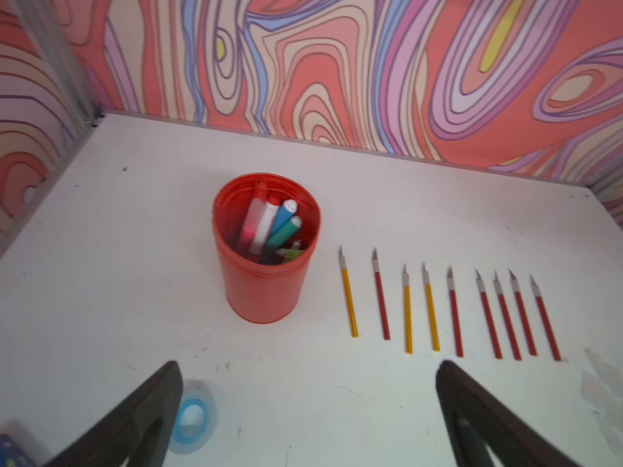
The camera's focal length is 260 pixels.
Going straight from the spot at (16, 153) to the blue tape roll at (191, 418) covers 18 in.
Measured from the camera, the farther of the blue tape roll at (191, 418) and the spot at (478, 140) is the spot at (478, 140).
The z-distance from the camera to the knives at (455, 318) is 15 in.
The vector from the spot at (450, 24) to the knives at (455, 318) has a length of 18 in.
